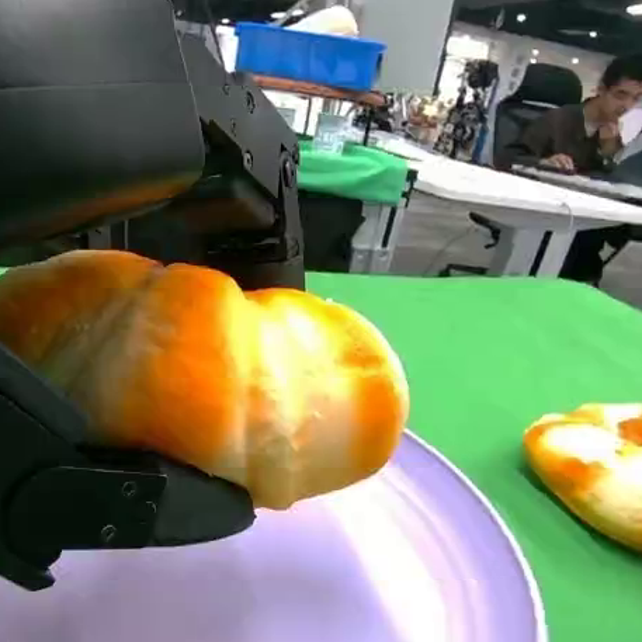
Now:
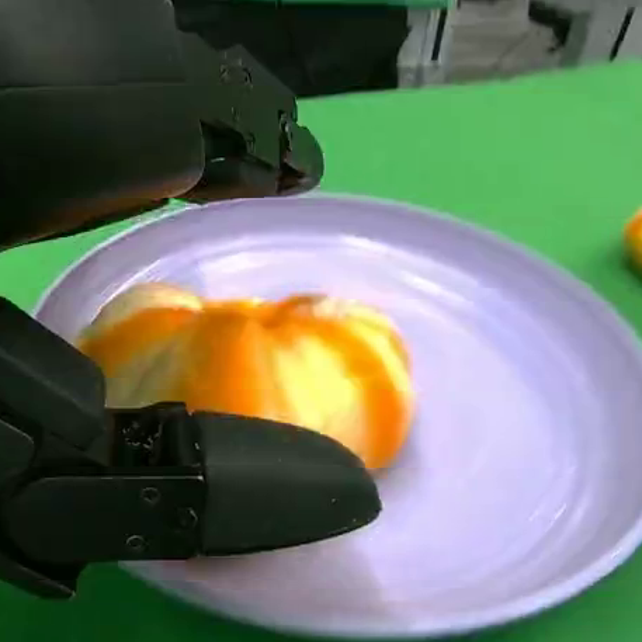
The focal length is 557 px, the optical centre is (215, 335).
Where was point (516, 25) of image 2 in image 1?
[460, 220]
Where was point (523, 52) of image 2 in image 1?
[465, 243]
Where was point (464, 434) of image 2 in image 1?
[363, 627]
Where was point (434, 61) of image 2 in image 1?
[384, 248]
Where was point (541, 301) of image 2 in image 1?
[444, 500]
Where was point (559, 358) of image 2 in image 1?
[456, 559]
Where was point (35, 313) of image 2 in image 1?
out of view
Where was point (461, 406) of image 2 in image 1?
[364, 597]
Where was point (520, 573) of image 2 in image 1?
out of view
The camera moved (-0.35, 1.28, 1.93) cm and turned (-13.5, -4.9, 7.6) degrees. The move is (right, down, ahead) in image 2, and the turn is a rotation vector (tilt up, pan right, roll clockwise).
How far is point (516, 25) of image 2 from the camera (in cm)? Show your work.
In image 1: (460, 220)
Lens distortion: too large to triangulate
Depth by eye ≈ 257.9 cm
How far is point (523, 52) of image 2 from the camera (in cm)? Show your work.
In image 1: (465, 243)
Lens distortion: small
Without the rotation = (465, 243) rotated by (13.5, 4.9, -7.6) degrees = (522, 51)
Parallax in x = 522 − 523 = -1 px, too small to triangulate
Depth by eye ≈ 258.1 cm
